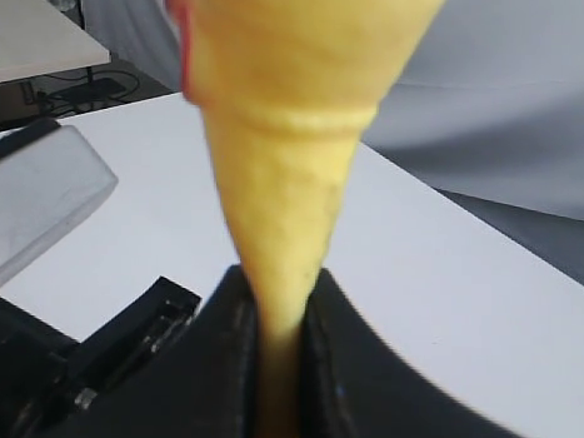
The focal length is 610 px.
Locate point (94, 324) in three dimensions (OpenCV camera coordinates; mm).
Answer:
(-196, 104, 619)

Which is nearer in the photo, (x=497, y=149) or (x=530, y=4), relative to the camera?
(x=530, y=4)

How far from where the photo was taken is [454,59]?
0.961 meters

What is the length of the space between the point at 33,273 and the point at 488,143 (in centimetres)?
68.9

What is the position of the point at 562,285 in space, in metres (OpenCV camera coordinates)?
(0.298, 0.073, 0.705)

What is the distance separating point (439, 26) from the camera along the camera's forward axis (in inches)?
37.64

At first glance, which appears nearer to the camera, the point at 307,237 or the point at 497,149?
the point at 307,237

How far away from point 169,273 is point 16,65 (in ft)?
2.538

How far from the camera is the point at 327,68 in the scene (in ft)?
0.291

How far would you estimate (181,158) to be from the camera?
88.2 cm

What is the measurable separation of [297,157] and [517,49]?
0.874 meters

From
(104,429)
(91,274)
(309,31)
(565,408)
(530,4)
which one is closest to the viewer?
(104,429)

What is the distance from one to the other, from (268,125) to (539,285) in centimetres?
67.5

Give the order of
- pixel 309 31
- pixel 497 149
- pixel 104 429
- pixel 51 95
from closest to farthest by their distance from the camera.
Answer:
pixel 104 429 < pixel 309 31 < pixel 497 149 < pixel 51 95

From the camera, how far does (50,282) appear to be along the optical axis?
0.664 meters

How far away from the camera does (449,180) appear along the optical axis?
3.522 feet

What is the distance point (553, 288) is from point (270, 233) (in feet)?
2.194

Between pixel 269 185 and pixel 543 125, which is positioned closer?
pixel 269 185

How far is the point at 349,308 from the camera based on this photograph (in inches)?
3.95

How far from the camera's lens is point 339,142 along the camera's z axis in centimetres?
9.9

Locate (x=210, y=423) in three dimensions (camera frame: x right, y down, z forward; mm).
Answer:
(-8, 21, 65)

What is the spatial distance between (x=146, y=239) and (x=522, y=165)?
0.577 meters

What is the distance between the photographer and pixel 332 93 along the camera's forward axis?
9.2 cm
